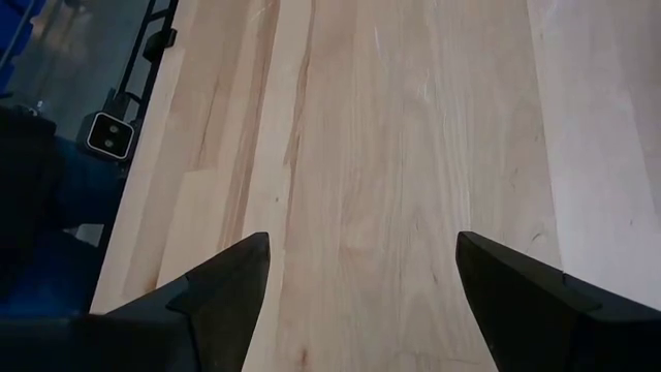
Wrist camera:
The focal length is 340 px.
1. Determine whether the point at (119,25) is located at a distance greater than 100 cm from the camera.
Yes.
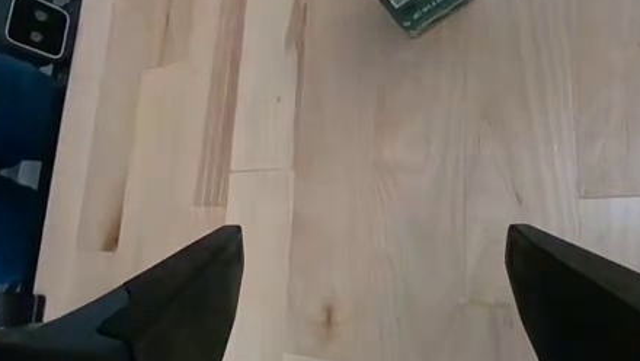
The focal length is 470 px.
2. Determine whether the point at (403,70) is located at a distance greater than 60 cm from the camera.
No.
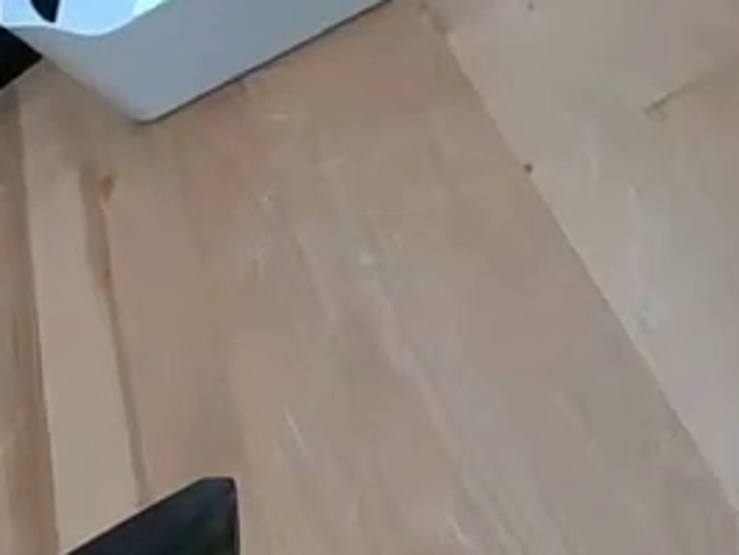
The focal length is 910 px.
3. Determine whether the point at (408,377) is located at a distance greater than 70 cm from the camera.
No.
